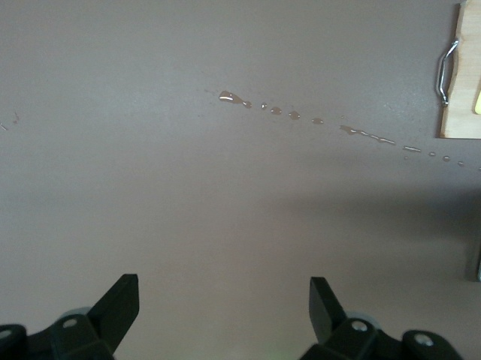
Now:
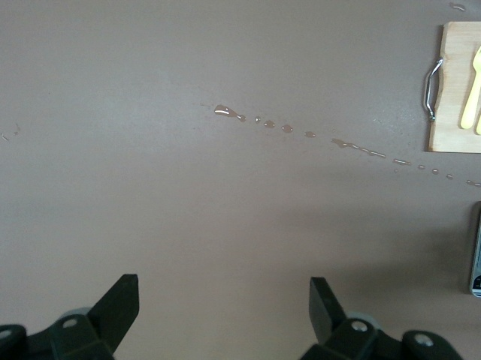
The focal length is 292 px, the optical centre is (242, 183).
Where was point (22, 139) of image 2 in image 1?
[21, 129]
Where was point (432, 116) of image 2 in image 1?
[445, 101]
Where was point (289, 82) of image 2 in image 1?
[297, 67]
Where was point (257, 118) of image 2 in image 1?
[263, 105]
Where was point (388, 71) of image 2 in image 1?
[400, 54]
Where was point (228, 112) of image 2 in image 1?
[232, 98]
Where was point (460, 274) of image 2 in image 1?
[468, 262]
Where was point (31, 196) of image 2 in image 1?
[34, 186]
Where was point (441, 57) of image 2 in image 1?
[457, 38]
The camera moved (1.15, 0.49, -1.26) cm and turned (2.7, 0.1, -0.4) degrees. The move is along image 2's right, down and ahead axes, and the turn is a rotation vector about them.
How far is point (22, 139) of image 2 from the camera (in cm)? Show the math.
Same point in image 1: (21, 129)
Lens distortion: small
Corrected for the turn = (21, 129) rotated by (-2.7, -0.1, 0.4) degrees = (22, 142)
Disparity in y = 142 - 139 = 3 px, too small to triangulate
Estimated depth ≈ 61.9 cm
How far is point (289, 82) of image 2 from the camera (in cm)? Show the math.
Same point in image 1: (297, 67)
Lens distortion: small
Corrected for the turn = (297, 67) rotated by (-2.7, -0.1, 0.4) degrees = (296, 83)
Disparity in x = 296 - 289 = 7 px, too small to triangulate
Estimated depth ≈ 57.7 cm
